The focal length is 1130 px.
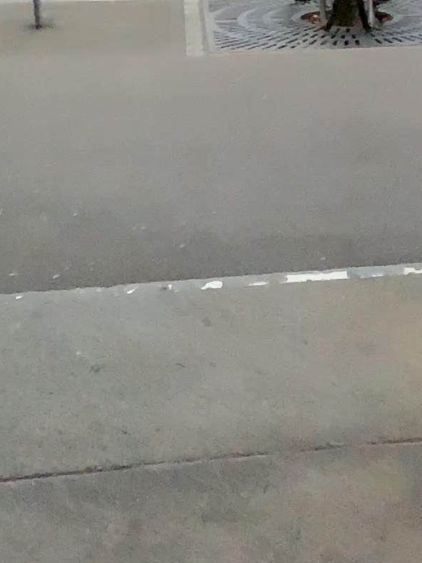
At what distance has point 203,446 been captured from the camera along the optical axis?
259 centimetres

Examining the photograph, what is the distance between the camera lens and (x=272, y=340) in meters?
3.03

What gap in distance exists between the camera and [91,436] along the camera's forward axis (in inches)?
105

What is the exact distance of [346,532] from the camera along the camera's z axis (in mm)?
2276

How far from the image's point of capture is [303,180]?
4.62m

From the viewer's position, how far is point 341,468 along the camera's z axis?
8.12 ft

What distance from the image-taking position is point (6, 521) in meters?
2.39

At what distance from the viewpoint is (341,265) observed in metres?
3.97

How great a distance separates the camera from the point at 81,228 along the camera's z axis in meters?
4.30
